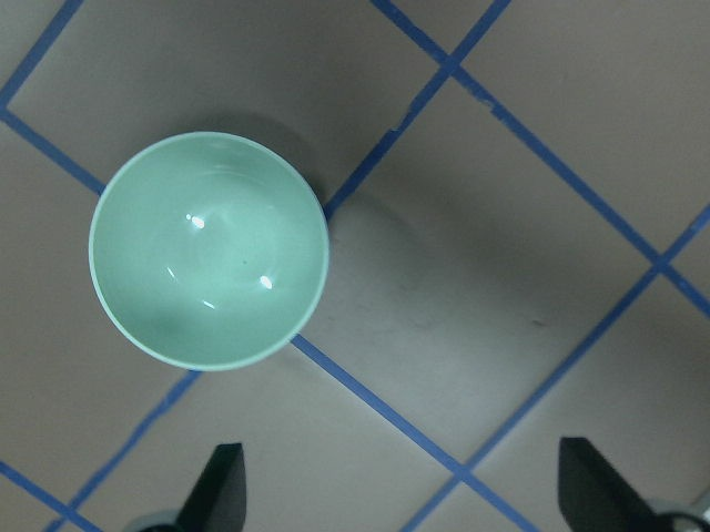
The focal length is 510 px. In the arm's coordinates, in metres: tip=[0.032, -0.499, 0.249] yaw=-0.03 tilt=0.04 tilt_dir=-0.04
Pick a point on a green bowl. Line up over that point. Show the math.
Green bowl: pixel (208, 237)
Where the gripper would land: (361, 302)
Error right in the picture ≈ -0.117 m
Error up in the picture ≈ 0.057 m
Picture right, in the arm's axes = (cos(yaw), sin(yaw)) = (cos(-0.03), sin(-0.03)) = (1.000, -0.030)
Picture up, in the arm's axes = (-sin(yaw), cos(yaw)) = (0.030, 1.000)
Move = error right × picture right + error up × picture up = -0.117 × (1.000, -0.030) + 0.057 × (0.030, 1.000) = (-0.115, 0.061) m
Goal = tip + move = (0.032, -0.499) + (-0.115, 0.061) = (-0.083, -0.438) m
Distance to move = √((-0.115)² + 0.061²) = 0.130 m
Already lined up (within 0.02 m)? 0.130 ≥ 0.02, so no
